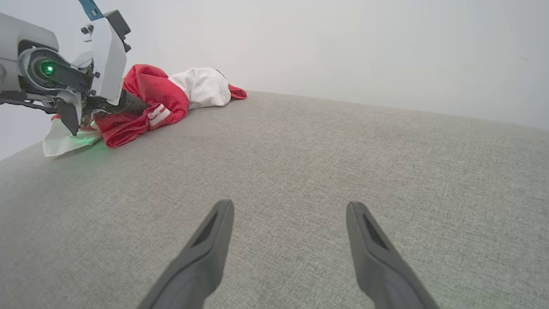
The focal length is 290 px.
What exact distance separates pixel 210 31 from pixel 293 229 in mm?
663

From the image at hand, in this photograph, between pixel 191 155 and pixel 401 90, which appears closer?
pixel 191 155

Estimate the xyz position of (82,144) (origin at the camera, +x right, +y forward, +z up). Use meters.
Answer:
(-0.256, 0.388, 0.013)

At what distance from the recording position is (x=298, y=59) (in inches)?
24.70

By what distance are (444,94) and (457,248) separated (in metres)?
0.418

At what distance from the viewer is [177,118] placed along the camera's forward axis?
402 millimetres

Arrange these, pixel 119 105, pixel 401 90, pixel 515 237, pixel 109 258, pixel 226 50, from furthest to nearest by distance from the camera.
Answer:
pixel 226 50 → pixel 401 90 → pixel 119 105 → pixel 109 258 → pixel 515 237

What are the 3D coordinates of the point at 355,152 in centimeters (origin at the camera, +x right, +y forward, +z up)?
(7.5, 26.3, 0.2)

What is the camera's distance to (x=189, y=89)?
0.415 m

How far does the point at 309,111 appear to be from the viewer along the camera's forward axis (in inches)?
14.52

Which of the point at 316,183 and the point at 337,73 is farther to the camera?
the point at 337,73

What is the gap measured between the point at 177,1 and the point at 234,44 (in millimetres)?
195

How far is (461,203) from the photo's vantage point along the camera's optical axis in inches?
7.53

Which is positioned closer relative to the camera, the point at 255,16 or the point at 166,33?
the point at 255,16

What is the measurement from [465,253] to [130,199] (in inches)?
10.30

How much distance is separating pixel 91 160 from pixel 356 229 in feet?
1.155

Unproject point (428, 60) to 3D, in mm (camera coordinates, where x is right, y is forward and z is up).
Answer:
(266, 482, 162)

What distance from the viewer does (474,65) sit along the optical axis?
0.447 m

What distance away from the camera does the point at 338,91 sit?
2.002 ft

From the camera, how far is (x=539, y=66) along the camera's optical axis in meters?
0.399

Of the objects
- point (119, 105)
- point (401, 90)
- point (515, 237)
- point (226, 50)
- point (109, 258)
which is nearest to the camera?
point (515, 237)

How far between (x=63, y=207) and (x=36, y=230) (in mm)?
28

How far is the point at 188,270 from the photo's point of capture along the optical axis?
0.255 feet
